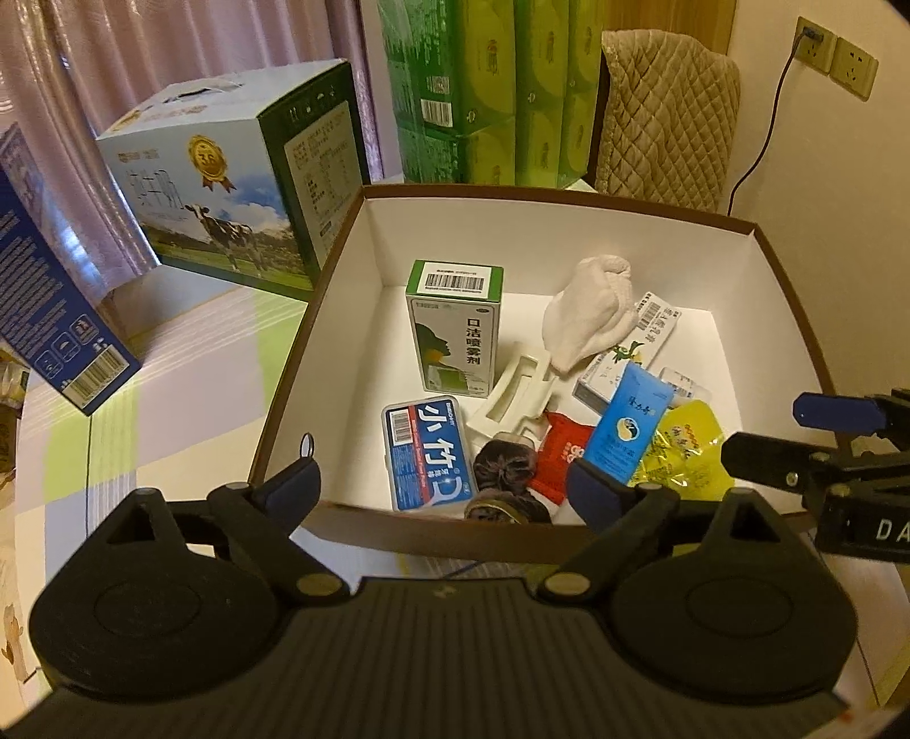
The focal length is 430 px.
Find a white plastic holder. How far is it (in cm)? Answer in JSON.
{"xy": [512, 398], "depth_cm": 30.8}
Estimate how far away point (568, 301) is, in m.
0.329
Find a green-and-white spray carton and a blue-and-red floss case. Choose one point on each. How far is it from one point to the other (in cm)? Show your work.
Green-and-white spray carton: at (455, 330), depth: about 26.6 cm
Blue-and-red floss case: at (430, 455), depth: about 27.4 cm
Difference in the image plane: about 8.3 cm
Depth difference = 27.4 - 26.6 = 0.8 cm
Straight-line distance = sqrt(difference in the image plane^2 + depth difference^2) = sqrt(8.3^2 + 0.8^2) = 8.3 cm
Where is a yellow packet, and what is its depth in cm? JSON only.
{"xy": [683, 455], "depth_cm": 27.1}
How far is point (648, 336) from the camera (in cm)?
32.6
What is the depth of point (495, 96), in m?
0.322
